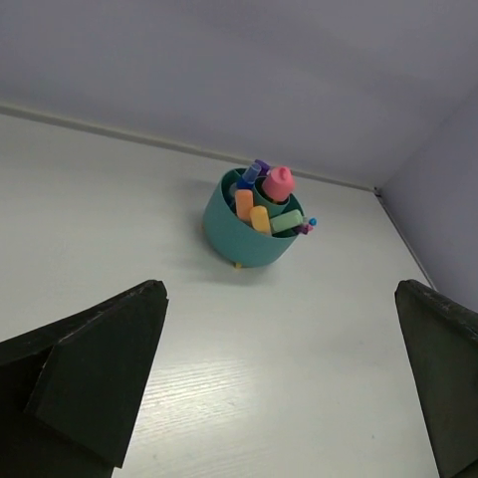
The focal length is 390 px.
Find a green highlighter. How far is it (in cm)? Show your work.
Location: (289, 219)
Opposite edges: (271, 227), (301, 215)
Apparent size = sqrt((301 - 271)**2 + (227 - 215)**2) = 32 px
Actual size ~ 4.8 cm
Distance from the camera = focal length * actual size / apparent size = 390 * 4.8 / 32 = 58.5 cm
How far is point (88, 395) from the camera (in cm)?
9.6
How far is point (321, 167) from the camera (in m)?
0.957
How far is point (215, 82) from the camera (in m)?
0.682
